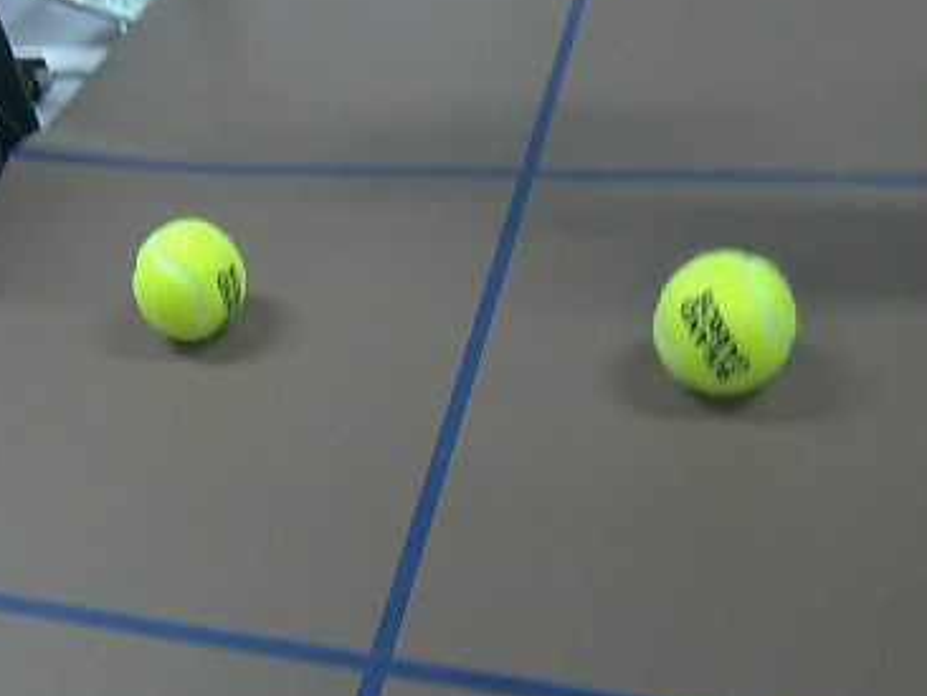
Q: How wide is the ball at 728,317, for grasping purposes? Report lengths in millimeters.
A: 68 millimeters
